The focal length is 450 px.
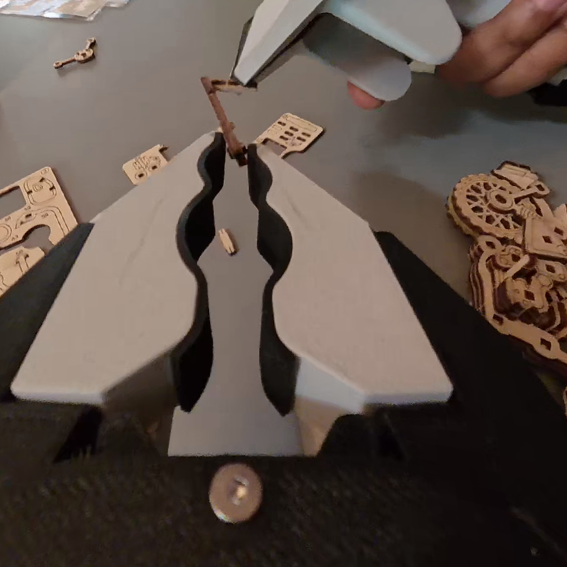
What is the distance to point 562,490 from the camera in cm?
6.4

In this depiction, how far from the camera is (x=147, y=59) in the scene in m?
0.31

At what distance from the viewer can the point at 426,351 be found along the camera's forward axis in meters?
0.08

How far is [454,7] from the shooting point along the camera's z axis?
6.67 inches

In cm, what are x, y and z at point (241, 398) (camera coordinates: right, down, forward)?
(-1.8, 4.0, 18.4)

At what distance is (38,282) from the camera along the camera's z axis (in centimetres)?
8.0

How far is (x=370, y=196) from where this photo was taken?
22.4cm

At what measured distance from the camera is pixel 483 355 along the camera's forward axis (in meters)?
0.08

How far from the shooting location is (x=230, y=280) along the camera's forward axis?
210 mm

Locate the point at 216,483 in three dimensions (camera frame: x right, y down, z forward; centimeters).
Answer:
(-0.8, 2.1, 5.7)

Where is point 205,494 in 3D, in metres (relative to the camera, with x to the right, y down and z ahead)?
(-0.009, 0.022, 0.056)

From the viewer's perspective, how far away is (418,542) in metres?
0.06
